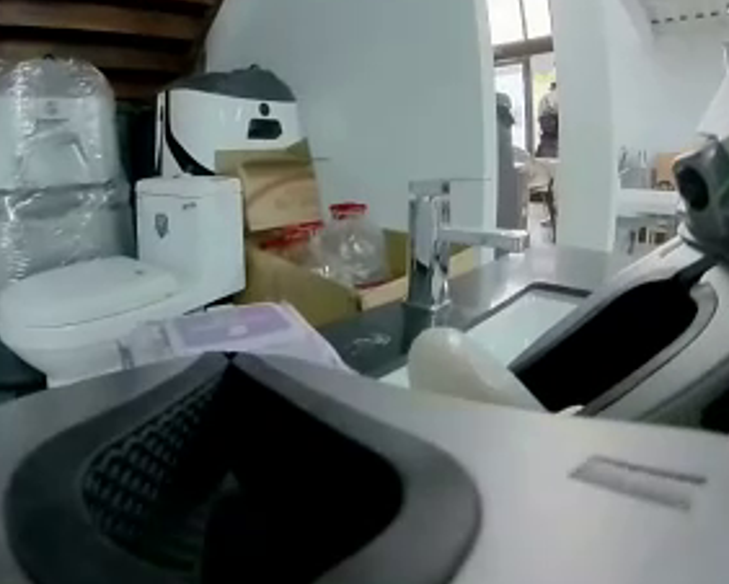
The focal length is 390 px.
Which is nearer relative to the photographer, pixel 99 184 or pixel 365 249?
pixel 99 184

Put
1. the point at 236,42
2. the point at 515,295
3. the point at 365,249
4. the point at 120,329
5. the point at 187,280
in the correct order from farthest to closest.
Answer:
the point at 236,42
the point at 365,249
the point at 187,280
the point at 120,329
the point at 515,295

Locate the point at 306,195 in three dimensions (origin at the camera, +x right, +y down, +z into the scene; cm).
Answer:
(-18.7, -32.1, 129.3)

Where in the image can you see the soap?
(466, 368)

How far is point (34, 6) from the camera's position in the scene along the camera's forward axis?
3.528 feet

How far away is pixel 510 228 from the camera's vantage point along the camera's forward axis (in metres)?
2.043

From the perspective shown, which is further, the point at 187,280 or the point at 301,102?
the point at 301,102

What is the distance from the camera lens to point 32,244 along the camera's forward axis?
36.14 inches

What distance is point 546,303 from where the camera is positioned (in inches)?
25.64

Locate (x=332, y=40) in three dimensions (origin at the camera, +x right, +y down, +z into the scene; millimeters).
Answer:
(-74, -983, 1347)

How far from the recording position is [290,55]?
58.72 inches

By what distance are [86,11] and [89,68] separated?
3.025 feet

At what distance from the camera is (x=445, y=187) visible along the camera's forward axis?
530mm

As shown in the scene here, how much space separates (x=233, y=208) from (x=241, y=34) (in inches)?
48.50

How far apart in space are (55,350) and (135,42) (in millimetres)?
2002

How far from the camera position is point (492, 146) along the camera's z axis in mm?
1223

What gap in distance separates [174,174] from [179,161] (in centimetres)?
5.6

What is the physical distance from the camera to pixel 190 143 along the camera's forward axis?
4.052ft
